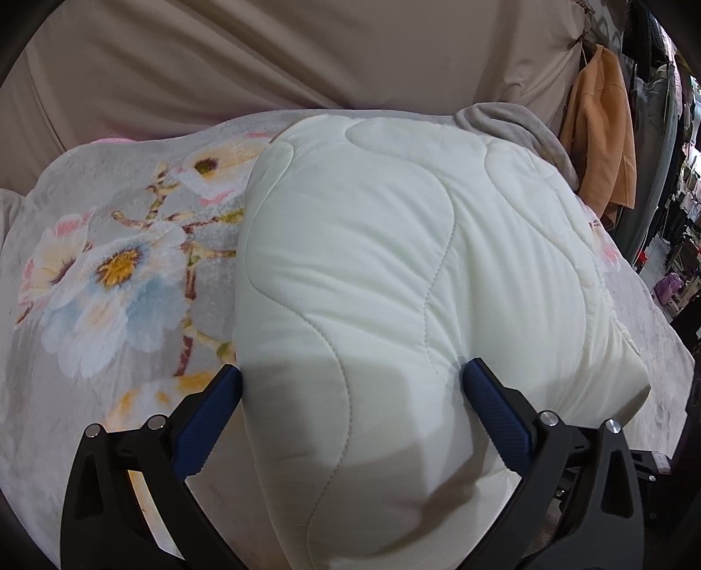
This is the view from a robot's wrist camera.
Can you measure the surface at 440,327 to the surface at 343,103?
around 21.9 inches
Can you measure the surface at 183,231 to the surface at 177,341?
around 5.9 inches
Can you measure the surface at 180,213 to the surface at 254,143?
around 6.2 inches
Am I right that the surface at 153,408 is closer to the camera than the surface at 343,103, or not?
yes
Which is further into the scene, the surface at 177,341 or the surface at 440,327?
the surface at 177,341
